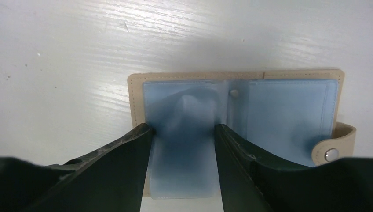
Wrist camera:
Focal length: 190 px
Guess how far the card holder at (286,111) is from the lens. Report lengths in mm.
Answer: 142 millimeters
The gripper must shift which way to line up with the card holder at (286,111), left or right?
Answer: Right
